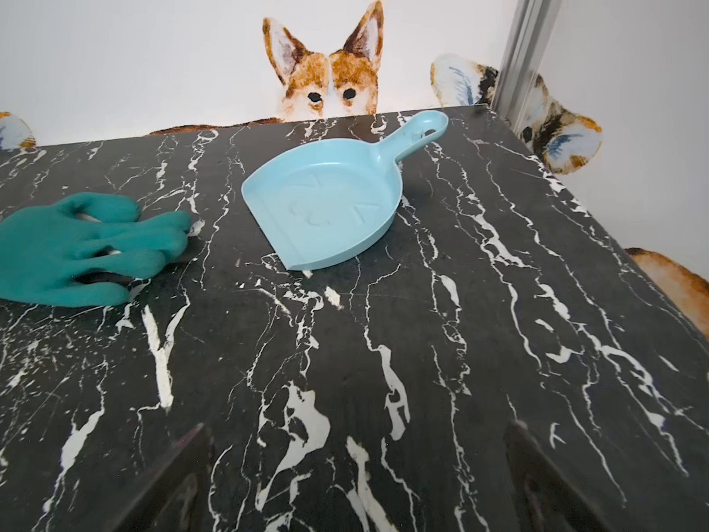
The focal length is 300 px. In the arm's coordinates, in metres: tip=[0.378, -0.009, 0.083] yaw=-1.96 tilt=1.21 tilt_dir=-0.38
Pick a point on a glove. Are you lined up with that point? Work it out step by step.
Glove: pixel (26, 263)
Going straight down, the gripper lands at: (367, 485)
Gap right in the picture ≈ -0.251 m
Gap up in the picture ≈ 0.123 m
Picture right, in the arm's axes = (cos(yaw), sin(yaw)) = (cos(-1.96), sin(-1.96)) = (-0.379, -0.925)
Picture up, in the arm's axes = (-sin(yaw), cos(yaw)) = (0.925, -0.379)
Move = gap right * picture right + gap up * picture up = -0.251 * (-0.379, -0.925) + 0.123 * (0.925, -0.379) = (0.209, 0.186) m
New position = tip + move = (0.378, -0.009) + (0.209, 0.186) = (0.587, 0.177) m
Distance to move = sqrt(0.209^2 + 0.186^2) = 0.280 m
Lined up (within 0.02 m)? 0.280 >= 0.02, so no
